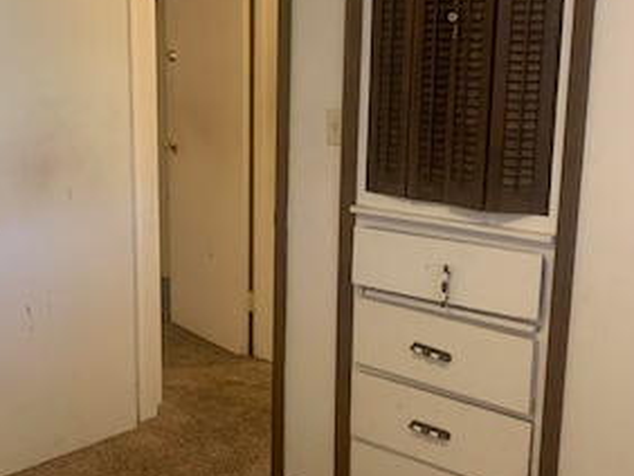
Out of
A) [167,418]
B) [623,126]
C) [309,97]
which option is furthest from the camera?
[167,418]

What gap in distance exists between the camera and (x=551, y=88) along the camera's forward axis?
103 inches

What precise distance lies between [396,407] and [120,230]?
1259 mm

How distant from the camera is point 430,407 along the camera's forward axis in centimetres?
303

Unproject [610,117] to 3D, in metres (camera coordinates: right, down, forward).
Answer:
(0.71, -0.29, 2.57)

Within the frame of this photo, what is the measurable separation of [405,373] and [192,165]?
2.04 m

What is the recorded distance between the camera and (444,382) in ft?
9.80

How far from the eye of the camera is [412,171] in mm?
2892

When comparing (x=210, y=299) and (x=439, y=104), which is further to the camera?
(x=210, y=299)

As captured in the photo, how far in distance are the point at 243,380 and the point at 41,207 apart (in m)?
1.36

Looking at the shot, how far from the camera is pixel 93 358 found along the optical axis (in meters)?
3.69

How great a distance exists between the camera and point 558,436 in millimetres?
2771

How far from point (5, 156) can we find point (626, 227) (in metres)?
1.91

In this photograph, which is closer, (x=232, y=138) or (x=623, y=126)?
(x=623, y=126)

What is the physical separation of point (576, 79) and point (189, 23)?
8.01 feet

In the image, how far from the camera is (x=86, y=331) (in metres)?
3.65

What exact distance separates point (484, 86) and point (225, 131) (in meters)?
2.02

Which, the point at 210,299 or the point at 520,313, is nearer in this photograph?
the point at 520,313

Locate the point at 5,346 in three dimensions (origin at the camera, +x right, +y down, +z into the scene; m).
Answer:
(-1.05, 0.37, 3.39)

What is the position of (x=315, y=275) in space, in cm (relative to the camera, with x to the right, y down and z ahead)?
(-1, 12, 322)

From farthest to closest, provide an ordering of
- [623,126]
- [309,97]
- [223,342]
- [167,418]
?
[223,342] → [167,418] → [309,97] → [623,126]

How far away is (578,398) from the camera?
2723 millimetres

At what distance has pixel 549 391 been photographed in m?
2.76
